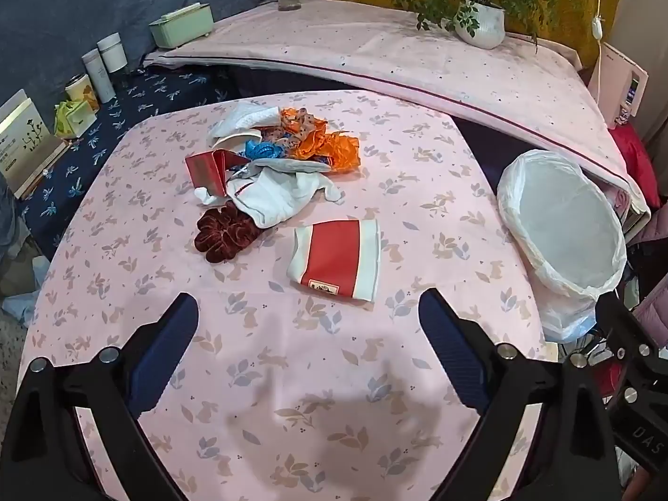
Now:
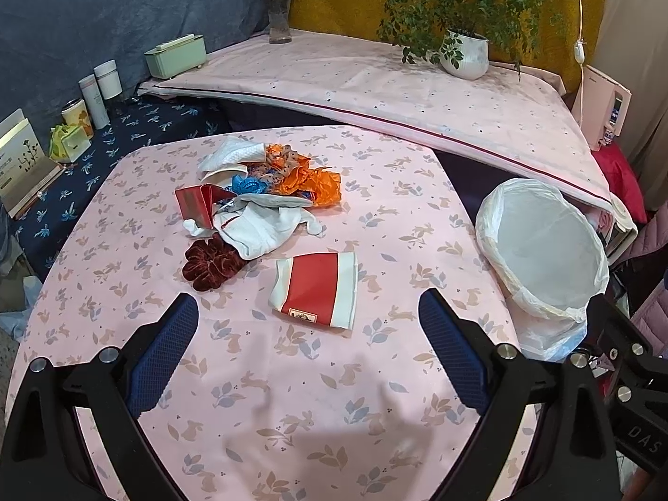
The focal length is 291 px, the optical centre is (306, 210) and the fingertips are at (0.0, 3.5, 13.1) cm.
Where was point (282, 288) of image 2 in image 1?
[301, 258]
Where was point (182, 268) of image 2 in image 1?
[194, 239]
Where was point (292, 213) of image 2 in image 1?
[310, 179]
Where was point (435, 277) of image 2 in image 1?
[459, 248]
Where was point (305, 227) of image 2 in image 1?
[323, 194]
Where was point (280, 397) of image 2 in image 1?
[298, 374]
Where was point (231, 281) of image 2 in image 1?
[246, 251]
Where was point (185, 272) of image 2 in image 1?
[197, 243]
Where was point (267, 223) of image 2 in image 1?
[283, 189]
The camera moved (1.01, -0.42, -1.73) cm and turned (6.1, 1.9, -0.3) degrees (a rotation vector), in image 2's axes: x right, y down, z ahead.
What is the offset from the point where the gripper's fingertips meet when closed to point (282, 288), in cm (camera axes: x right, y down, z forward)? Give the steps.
Match in image 1: (301, 258)
Lens distortion: small
With the camera's turn undone = (301, 258) rotated by (-6.1, -1.9, 0.3) degrees = (291, 291)
Shift in x = 291 - 282 = 9 px, too small to triangulate
Estimated depth ≈ 27.9 cm
Right of the camera ≈ -2.4 cm
Down from the camera ≈ 7.8 cm
Offset = (right, down, depth) - fingertips = (-2.4, 7.8, 27.9) - (0.0, 3.5, 13.1) = (-2.4, 4.3, 14.8) cm
Between the fingers? no
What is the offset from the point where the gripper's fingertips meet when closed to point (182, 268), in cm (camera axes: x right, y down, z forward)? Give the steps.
Match in image 1: (194, 239)
Lens distortion: small
With the camera's turn undone = (194, 239) rotated by (-6.1, -1.9, 0.3) degrees = (181, 271)
Shift in y = 271 - 268 = 3 px, too small to triangulate
Estimated depth ≈ 31.8 cm
Right of the camera ≈ -14.7 cm
Down from the camera ≈ 6.9 cm
Offset = (right, down, depth) - fingertips = (-14.7, 6.9, 31.8) - (0.0, 3.5, 13.1) = (-14.7, 3.4, 18.7) cm
Between the fingers? no
